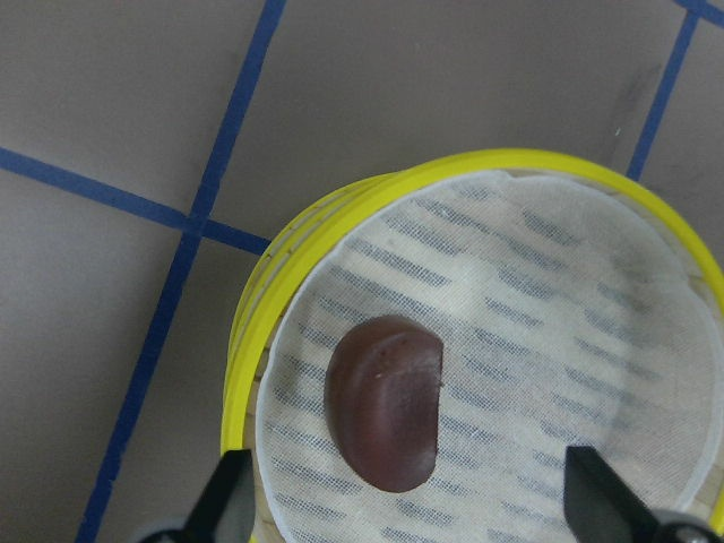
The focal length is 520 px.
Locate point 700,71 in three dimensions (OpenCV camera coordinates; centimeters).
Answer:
(22.0, -13.1, 34.3)

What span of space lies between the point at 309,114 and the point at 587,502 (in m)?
0.235

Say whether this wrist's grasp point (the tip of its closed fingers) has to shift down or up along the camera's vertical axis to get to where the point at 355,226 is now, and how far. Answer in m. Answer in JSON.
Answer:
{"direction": "up", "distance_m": 0.074}

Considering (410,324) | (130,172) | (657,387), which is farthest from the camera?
(130,172)

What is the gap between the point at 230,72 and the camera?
282mm

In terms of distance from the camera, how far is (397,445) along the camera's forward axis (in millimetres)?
195

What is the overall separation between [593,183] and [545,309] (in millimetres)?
65

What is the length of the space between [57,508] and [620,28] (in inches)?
17.18

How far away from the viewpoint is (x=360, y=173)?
11.94 inches

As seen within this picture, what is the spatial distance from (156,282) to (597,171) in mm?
225

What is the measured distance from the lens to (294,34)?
0.943ft

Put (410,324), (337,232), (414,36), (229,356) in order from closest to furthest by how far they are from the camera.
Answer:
1. (337,232)
2. (410,324)
3. (229,356)
4. (414,36)

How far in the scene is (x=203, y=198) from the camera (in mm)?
286

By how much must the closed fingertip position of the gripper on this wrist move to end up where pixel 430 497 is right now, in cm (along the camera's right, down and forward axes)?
(1.7, 4.5, 7.9)

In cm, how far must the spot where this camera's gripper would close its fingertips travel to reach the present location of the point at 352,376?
4.4

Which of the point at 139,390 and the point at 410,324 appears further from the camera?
the point at 139,390

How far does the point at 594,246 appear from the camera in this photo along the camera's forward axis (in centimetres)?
24.0

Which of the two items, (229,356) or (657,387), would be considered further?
(657,387)

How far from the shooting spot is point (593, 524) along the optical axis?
0.420 feet

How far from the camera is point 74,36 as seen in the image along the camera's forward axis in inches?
10.43

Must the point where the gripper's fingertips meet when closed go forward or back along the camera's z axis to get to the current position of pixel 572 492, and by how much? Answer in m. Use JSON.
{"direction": "back", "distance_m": 0.020}

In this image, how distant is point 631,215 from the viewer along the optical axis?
0.221 meters

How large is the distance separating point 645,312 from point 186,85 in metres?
0.260

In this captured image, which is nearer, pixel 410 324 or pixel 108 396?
pixel 410 324

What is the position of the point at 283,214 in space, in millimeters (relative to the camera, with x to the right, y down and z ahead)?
(-47, -32, 296)

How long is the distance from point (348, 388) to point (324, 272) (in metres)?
0.050

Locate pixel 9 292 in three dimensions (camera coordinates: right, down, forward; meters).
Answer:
(-0.186, 0.011, 0.271)
